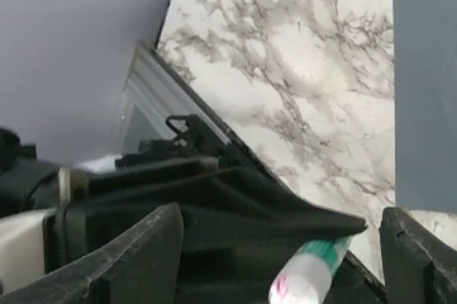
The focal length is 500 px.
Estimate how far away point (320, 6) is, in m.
0.537
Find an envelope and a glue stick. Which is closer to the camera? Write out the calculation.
Envelope: pixel (455, 86), depth: about 43.4 cm
Glue stick: pixel (306, 281), depth: about 19.1 cm
Compare the depths: 19.1 < 43.4
Answer: glue stick
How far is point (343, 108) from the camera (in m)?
0.522
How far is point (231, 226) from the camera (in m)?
0.213
